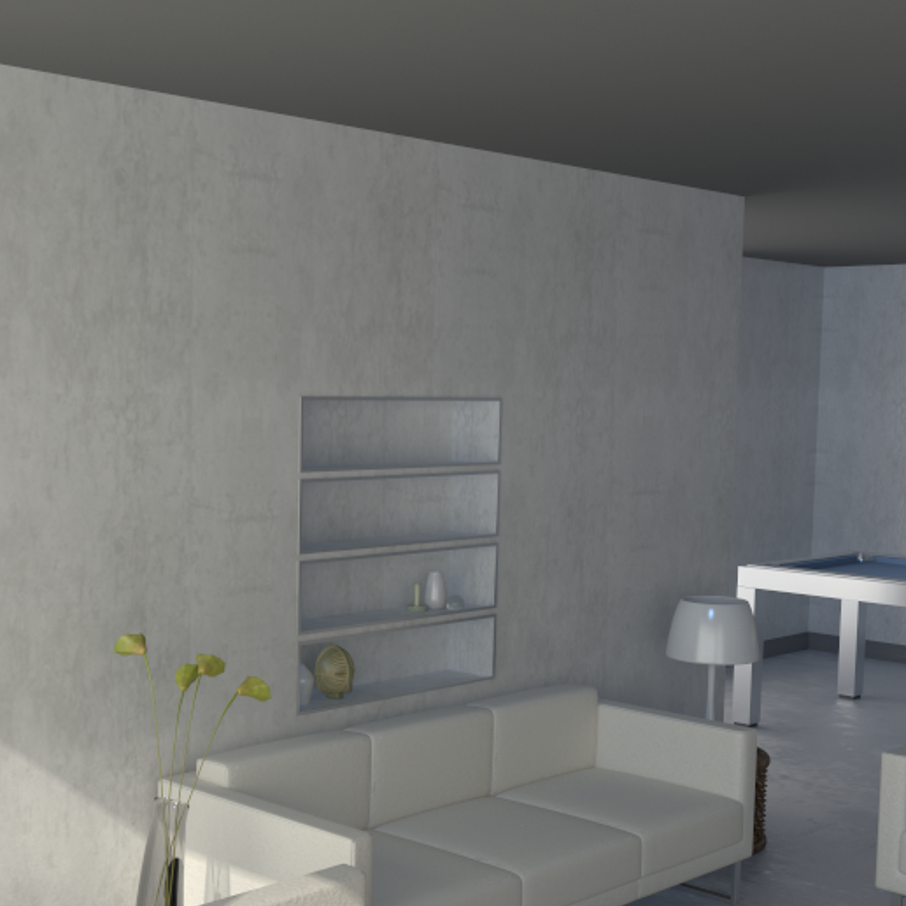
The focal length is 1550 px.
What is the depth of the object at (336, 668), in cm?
505.9
